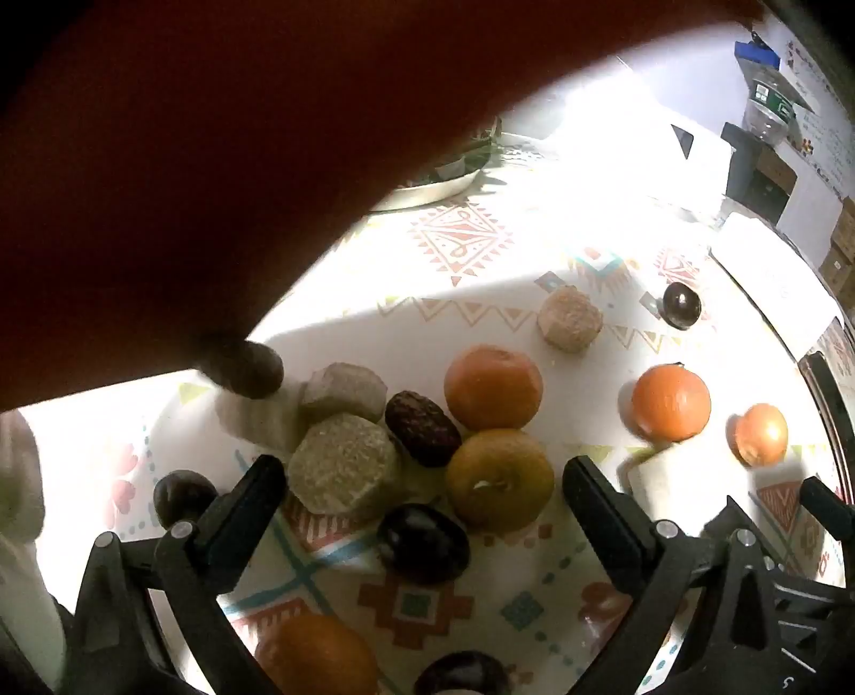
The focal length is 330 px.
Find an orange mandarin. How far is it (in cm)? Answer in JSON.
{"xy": [492, 386], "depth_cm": 10.2}
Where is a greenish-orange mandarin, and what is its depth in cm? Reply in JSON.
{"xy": [500, 479], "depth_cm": 8.4}
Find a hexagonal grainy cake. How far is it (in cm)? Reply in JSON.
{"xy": [345, 468], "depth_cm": 9.0}
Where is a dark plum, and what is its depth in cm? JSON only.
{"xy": [682, 305], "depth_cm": 14.7}
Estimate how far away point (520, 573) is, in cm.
9.2
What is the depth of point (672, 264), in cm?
20.1
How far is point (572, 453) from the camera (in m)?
0.118
